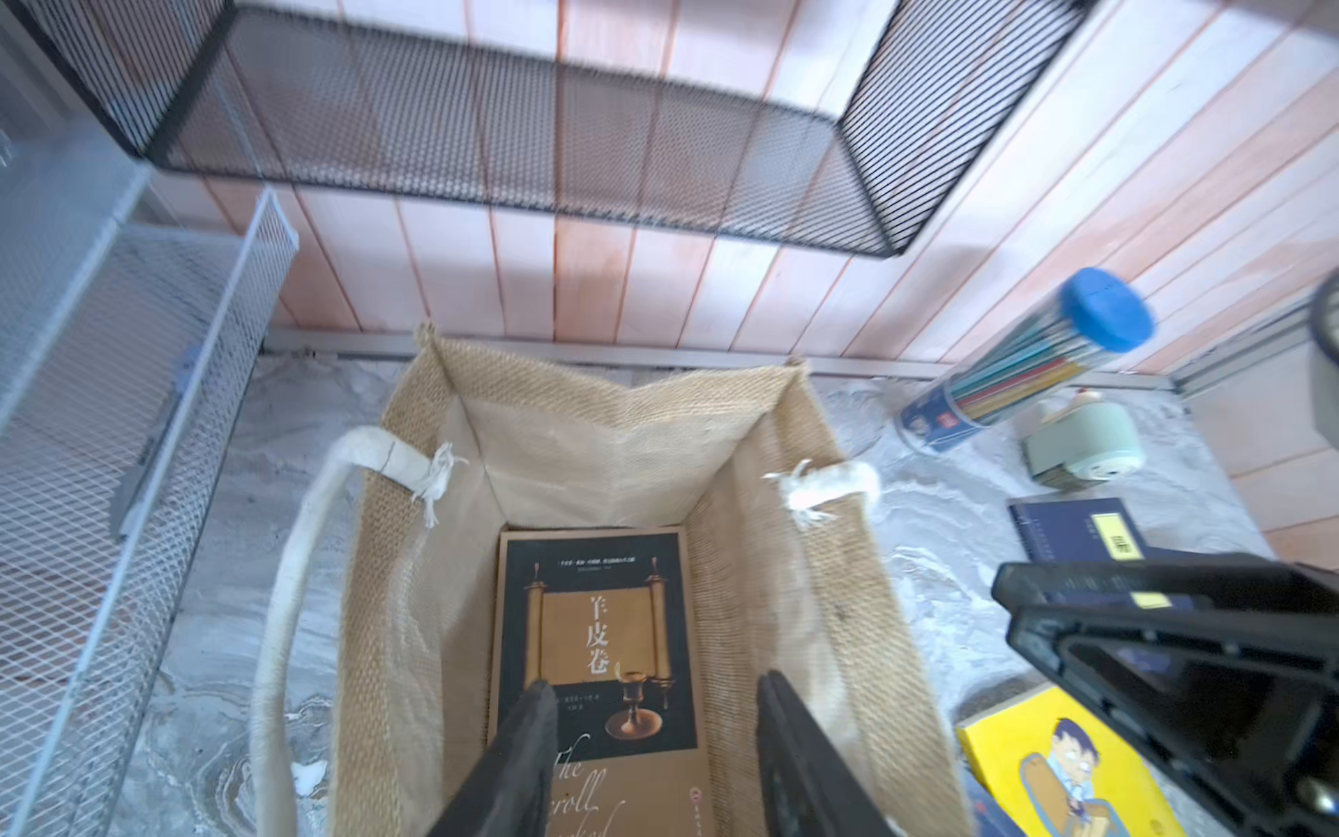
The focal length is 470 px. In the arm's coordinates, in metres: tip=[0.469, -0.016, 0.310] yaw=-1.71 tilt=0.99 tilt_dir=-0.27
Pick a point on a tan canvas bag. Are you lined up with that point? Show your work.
Tan canvas bag: at (579, 451)
Spot straight below the gripper: (584, 704)
Offset right in the picture ≈ -0.019 m
Offset up in the picture ≈ 0.114 m
Picture right, in the arm's axes = (cos(yaw), sin(yaw)) = (cos(-1.71), sin(-1.71)) = (-0.139, -0.990)
Picture up, in the arm's axes = (-sin(yaw), cos(yaw)) = (0.990, -0.139)
Move = offset right · picture right + offset up · picture up = -0.019 · (-0.139, -0.990) + 0.114 · (0.990, -0.139) = (0.116, 0.003) m
Target = tip + move = (0.469, -0.016) + (0.116, 0.003) = (0.585, -0.013) m
Distance to move = √(0.116² + 0.003²) = 0.116 m
Lined up (within 0.02 m)? 0.116 ≥ 0.02, so no
